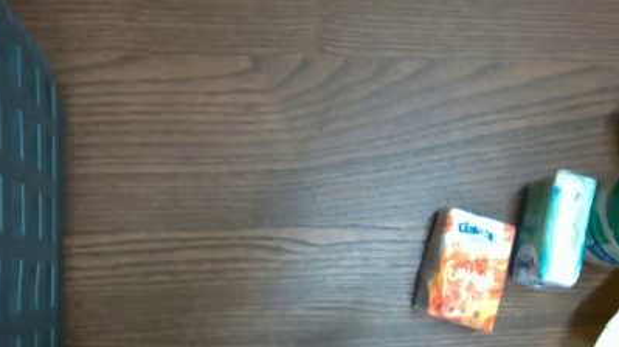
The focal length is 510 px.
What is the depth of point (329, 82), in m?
0.360
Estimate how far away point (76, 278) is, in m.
0.325
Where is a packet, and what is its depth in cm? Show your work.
Pixel: (470, 243)
Opposite edges: (450, 320), (480, 217)
Span in the image = √((480 - 450)² + (320 - 217)²) = 107 px
True span ≈ 7.2 cm
Distance = focal length × true span / span in the image = 510 × 7.2 / 107 = 34.3 cm
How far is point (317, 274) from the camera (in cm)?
34.9
